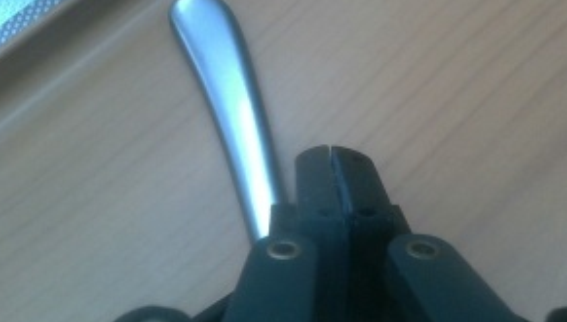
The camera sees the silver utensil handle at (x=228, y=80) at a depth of 120mm.
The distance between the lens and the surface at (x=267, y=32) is 128mm.
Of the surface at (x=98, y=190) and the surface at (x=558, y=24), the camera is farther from the surface at (x=558, y=24).
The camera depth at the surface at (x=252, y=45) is 127mm.
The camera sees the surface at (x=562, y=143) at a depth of 123mm.
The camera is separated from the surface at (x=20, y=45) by 113mm.
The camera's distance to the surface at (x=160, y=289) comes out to 107mm.
